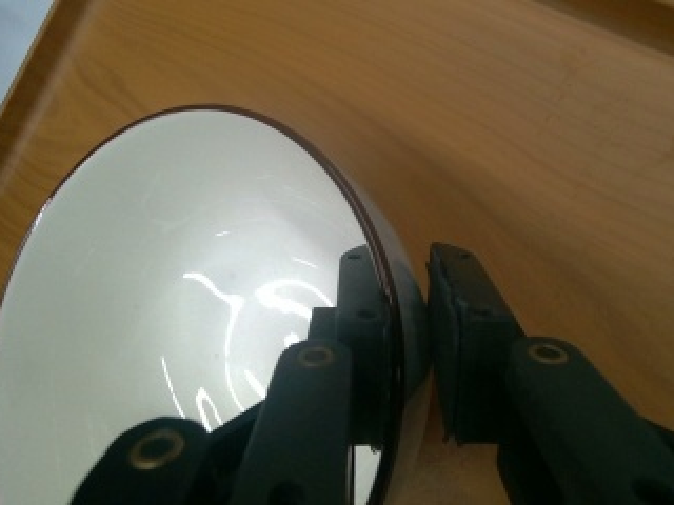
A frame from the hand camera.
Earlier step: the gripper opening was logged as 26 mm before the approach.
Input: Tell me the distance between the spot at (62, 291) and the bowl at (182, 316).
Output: My estimate is 3.7 centimetres.
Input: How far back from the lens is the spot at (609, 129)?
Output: That's 12.3 centimetres.
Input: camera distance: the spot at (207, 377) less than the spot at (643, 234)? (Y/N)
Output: N
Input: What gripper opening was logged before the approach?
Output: 26 mm
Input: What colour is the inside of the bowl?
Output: The inside of the bowl is white.
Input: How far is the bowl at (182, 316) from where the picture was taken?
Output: Looks like 14.3 centimetres.
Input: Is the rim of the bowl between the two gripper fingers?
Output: Yes, it is.
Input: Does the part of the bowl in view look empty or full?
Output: The part of the bowl in view looks empty.
